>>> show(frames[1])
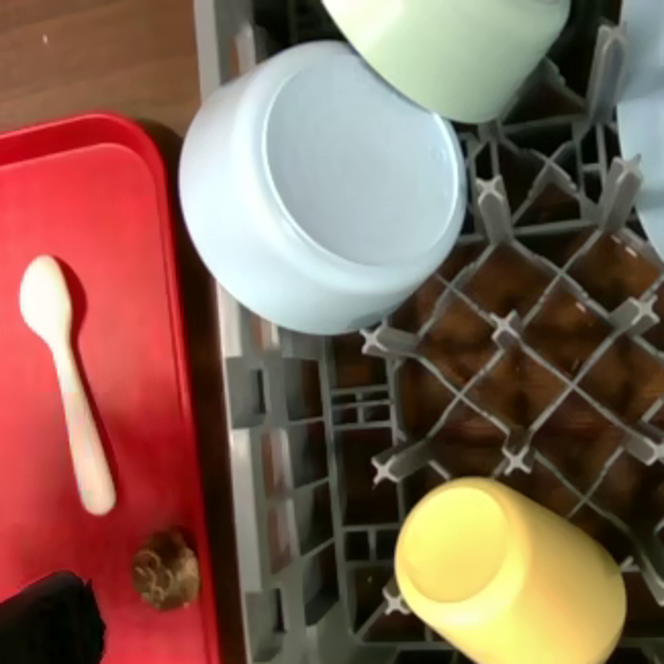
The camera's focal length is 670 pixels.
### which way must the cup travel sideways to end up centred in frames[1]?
left

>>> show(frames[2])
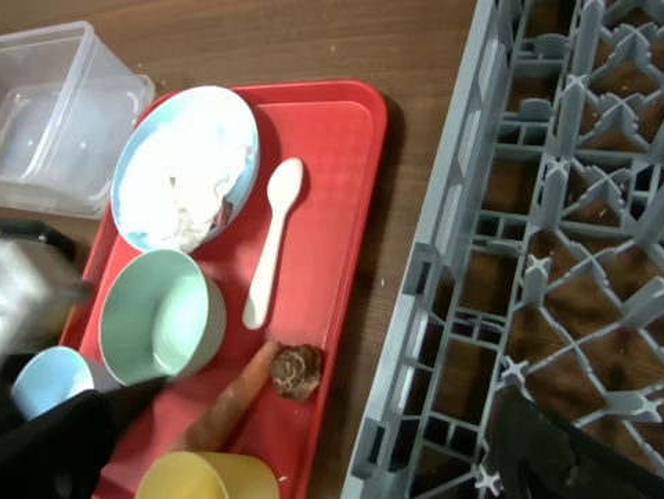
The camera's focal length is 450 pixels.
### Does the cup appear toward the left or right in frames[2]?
left

